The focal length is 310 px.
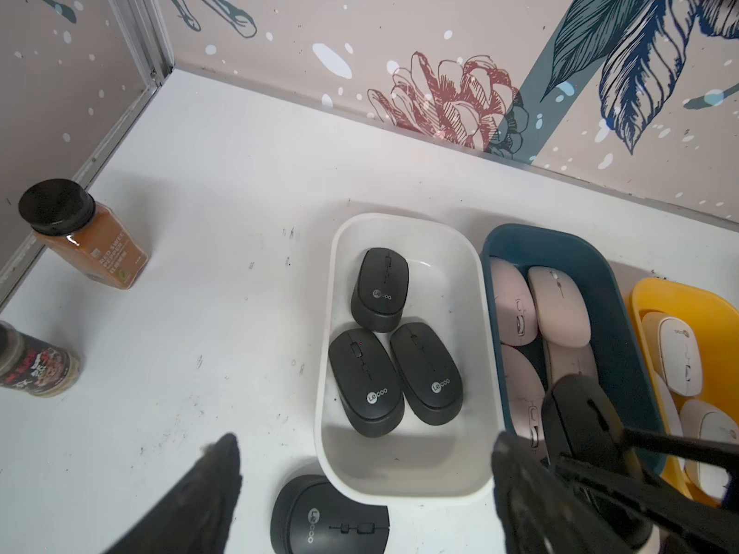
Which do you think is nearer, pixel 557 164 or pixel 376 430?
pixel 376 430

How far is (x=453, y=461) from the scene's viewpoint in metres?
0.306

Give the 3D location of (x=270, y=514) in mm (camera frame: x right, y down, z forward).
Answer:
(-84, 189, 268)

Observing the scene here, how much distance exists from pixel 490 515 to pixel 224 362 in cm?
29.1

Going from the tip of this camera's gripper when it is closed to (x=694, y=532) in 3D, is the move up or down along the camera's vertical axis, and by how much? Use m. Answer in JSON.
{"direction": "down", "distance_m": 0.047}

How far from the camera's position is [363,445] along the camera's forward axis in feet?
0.984

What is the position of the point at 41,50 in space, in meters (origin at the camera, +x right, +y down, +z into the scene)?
(-0.360, -0.233, 0.329)

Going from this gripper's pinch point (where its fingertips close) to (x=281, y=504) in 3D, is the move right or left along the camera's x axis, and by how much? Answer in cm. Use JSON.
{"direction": "left", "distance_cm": 7.1}

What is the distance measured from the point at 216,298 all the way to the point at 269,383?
10.4 centimetres

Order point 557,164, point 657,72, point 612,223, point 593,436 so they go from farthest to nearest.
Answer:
1. point 557,164
2. point 612,223
3. point 657,72
4. point 593,436

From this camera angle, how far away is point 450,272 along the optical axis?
38.0cm

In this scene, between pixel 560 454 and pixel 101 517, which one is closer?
pixel 560 454

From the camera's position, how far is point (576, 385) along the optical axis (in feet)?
0.668

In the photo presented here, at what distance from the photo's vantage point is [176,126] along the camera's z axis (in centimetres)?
41.3

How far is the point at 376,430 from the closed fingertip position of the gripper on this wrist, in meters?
0.212

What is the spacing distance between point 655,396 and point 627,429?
0.534 ft

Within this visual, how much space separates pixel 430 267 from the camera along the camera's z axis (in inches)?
15.45

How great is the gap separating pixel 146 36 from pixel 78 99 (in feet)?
0.432

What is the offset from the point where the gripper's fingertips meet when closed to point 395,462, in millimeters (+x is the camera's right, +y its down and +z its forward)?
(26, 116, 204)

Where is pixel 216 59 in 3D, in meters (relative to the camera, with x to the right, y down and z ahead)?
(-0.241, -0.322, 0.479)

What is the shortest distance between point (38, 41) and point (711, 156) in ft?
3.049

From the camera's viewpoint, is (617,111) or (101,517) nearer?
(101,517)

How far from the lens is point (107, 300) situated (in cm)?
30.9

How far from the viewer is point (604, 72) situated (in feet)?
1.413

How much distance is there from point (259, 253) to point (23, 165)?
276 millimetres

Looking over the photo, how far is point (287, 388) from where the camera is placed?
0.310 m

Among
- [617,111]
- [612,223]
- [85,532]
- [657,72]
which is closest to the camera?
[85,532]
